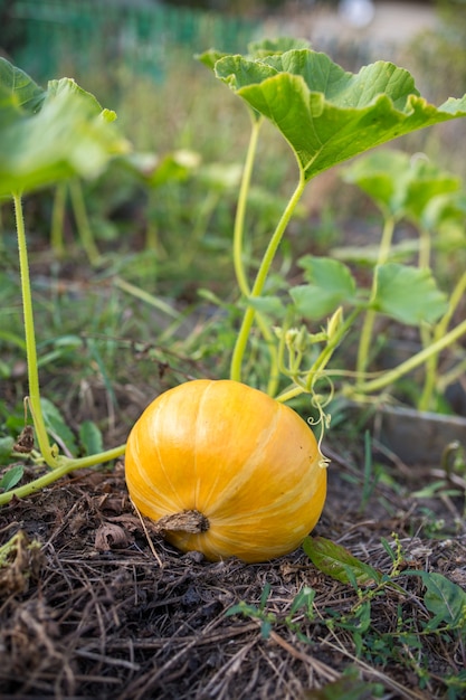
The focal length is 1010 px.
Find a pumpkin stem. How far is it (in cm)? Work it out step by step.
Location: (184, 522)
Edges: (157, 522), (208, 522)
Apparent size = 208 - 157 = 51 px
Actual size ~ 5.0 cm
Distance from the camera = focal length * actual size / apparent size = 1010 * 5.0 / 51 = 99.0 cm
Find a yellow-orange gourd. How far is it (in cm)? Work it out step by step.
Location: (226, 471)
Edges: (134, 426), (317, 516)
Apparent size = sqrt((317 - 134)**2 + (516 - 426)**2) = 204 px
Actual size ~ 20.0 cm
Distance from the camera = focal length * actual size / apparent size = 1010 * 20.0 / 204 = 99.0 cm
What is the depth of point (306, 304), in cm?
107.9
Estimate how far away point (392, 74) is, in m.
1.023
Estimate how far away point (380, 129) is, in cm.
100.7
